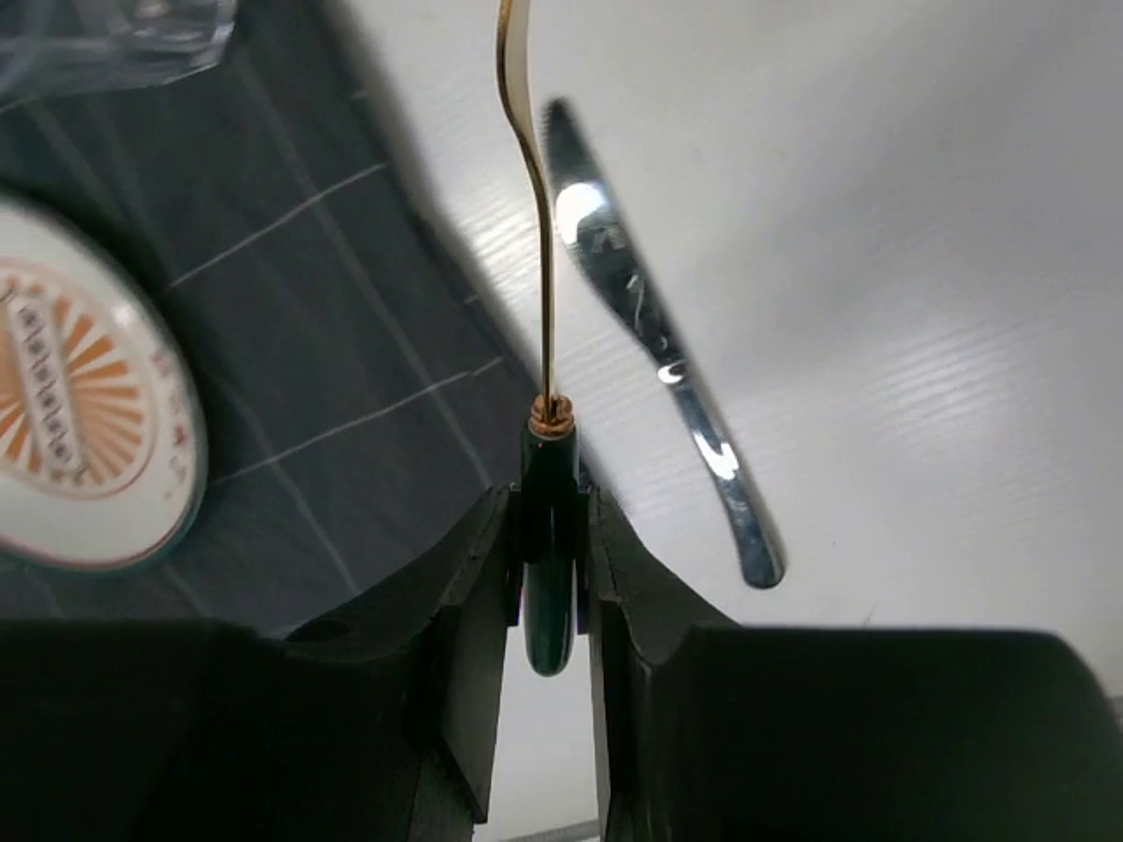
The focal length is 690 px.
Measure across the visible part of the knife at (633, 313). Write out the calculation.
Actual size: about 21.7 cm
Endpoints: (546, 132), (766, 588)
Size in pixels = sqrt((766 - 546)^2 + (588 - 132)^2) = 506 px
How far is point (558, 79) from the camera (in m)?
0.25
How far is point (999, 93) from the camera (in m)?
0.23
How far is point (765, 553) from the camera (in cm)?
30.8
